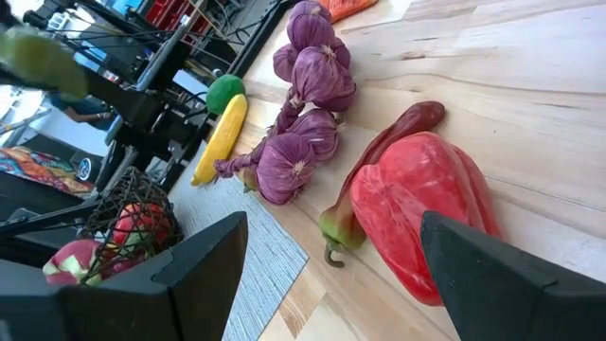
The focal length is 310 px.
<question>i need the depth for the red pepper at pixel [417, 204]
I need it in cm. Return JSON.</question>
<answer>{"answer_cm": 13.3}</answer>
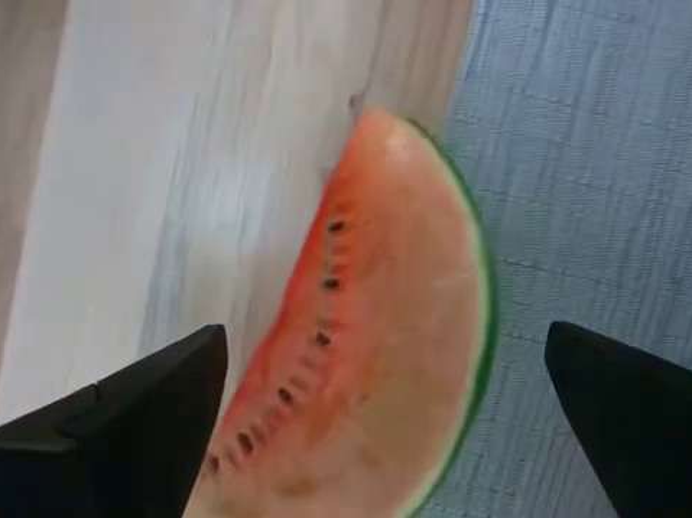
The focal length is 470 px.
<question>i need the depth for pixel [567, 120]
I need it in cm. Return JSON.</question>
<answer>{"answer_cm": 15.7}</answer>
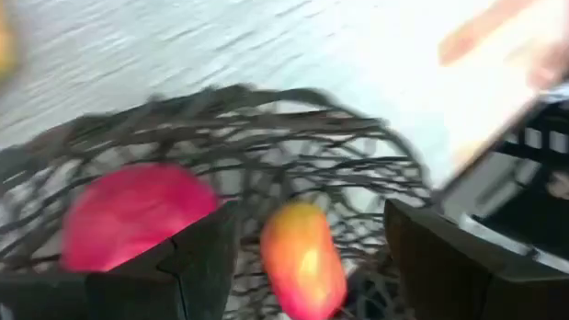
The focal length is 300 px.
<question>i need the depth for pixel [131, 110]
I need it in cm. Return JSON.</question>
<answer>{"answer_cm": 20.2}</answer>
